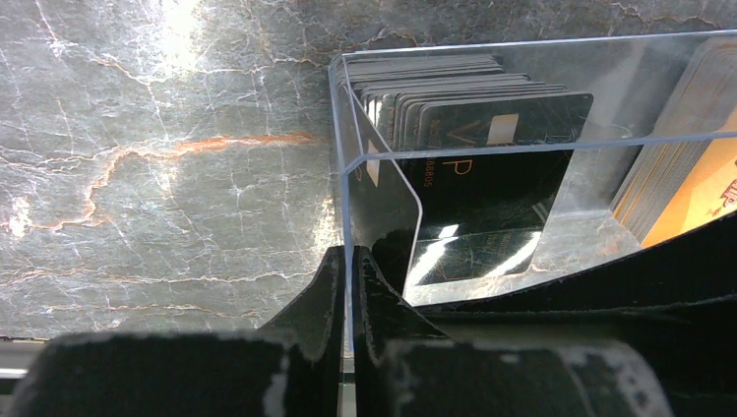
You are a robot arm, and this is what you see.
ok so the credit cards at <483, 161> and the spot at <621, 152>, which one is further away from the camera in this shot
The spot at <621, 152>, I'd say.
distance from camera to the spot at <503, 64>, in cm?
15.7 cm, roughly.
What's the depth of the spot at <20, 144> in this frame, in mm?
It's about 151 mm away.
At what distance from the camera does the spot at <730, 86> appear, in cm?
The camera is 17.7 cm from the spot at <730, 86>.
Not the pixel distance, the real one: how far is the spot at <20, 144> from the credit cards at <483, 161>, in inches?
About 6.5 in, straight-line.
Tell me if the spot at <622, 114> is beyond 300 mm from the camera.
no
